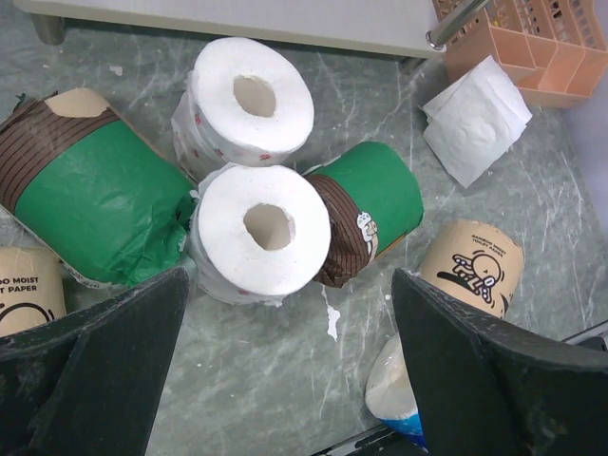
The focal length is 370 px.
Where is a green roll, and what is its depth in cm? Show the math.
Position in the image: (368, 189)
Endpoints: (318, 169), (384, 251)
Apparent size = √((384 − 318)² + (251 − 169)²) = 105 px
Real size ≈ 10.4 cm
Depth = focal length × real size ÷ apparent size = 370 × 10.4 ÷ 105 = 36.6 cm
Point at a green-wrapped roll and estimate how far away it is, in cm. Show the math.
Position in the image: (83, 180)
Endpoints: (42, 240), (141, 139)
Apparent size = √((141 − 42)² + (240 − 139)²) = 141 px
Real size ≈ 10.3 cm
Depth = focal length × real size ÷ apparent size = 370 × 10.3 ÷ 141 = 27.0 cm
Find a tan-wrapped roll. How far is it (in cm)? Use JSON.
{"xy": [473, 261], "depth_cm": 40.5}
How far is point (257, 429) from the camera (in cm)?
36.3
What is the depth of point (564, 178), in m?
0.678
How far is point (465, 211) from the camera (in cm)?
55.1
